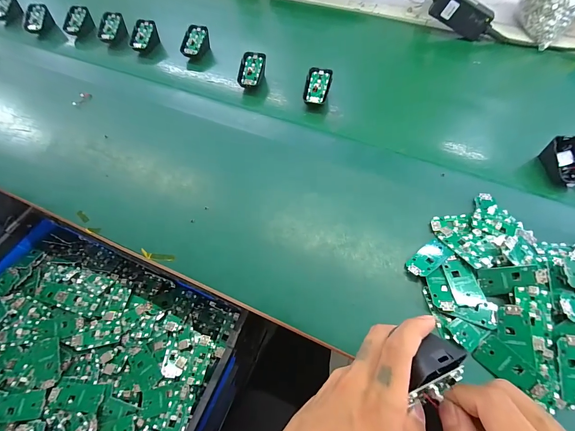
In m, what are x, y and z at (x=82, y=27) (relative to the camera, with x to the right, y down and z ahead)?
(-0.472, -0.433, 0.642)

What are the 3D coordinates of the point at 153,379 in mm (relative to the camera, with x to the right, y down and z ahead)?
(-186, 228, 387)

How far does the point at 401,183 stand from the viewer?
40.9 centimetres

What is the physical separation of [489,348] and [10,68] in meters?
1.018

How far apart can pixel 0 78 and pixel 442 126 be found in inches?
40.37

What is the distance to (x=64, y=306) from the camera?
16.58 inches

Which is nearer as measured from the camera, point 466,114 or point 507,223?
point 507,223

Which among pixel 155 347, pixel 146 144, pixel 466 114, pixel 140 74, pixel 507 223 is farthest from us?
pixel 466 114

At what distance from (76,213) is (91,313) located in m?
0.152

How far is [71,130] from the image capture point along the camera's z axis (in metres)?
0.488

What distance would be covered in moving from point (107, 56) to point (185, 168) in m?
0.423

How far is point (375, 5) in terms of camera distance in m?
0.666

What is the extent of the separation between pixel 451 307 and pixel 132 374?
43.2cm

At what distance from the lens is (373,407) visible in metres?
0.173

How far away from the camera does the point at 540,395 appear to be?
0.918ft

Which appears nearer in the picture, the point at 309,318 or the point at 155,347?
the point at 309,318

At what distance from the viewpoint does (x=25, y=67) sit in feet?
2.038

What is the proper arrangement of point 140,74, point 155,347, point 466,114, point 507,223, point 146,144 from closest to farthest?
point 507,223 → point 155,347 → point 146,144 → point 140,74 → point 466,114

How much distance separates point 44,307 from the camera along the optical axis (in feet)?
1.396

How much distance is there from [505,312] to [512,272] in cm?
4.7

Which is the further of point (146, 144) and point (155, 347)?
point (146, 144)

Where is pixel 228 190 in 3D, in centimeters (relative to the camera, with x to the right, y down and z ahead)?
(-8.9, -3.8, 41.8)

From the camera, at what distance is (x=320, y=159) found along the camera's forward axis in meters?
0.445
